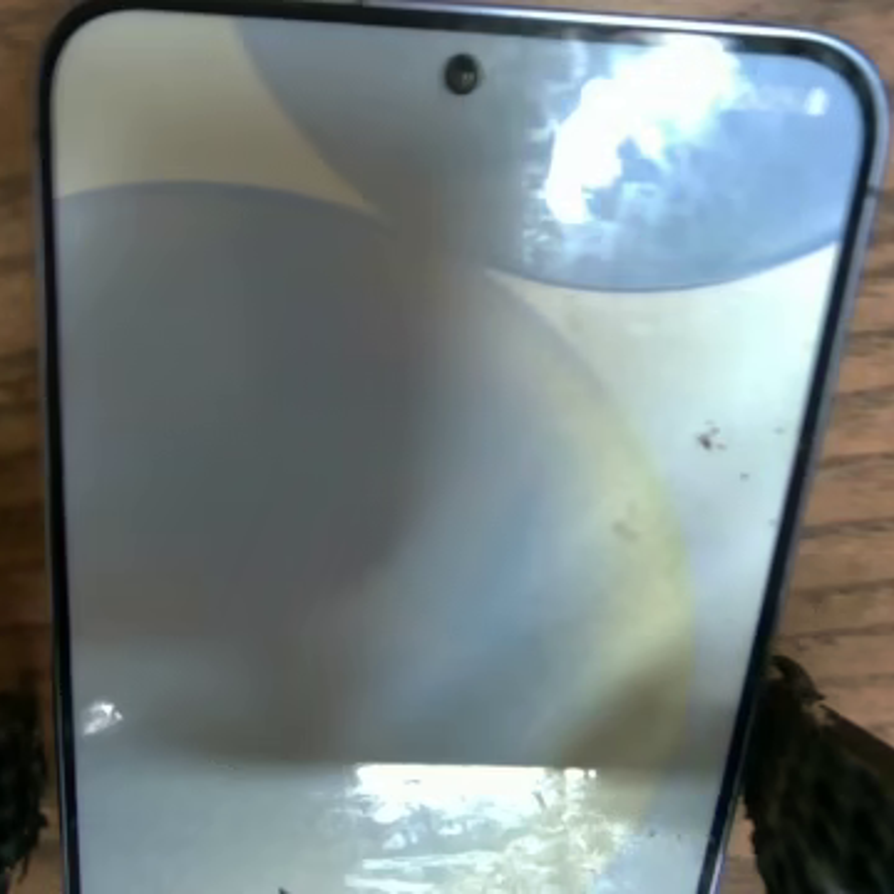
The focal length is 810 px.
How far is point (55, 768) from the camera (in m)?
0.098
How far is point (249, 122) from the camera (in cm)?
7.5
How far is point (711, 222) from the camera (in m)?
0.077
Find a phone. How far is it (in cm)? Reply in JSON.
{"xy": [453, 239], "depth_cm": 7.8}
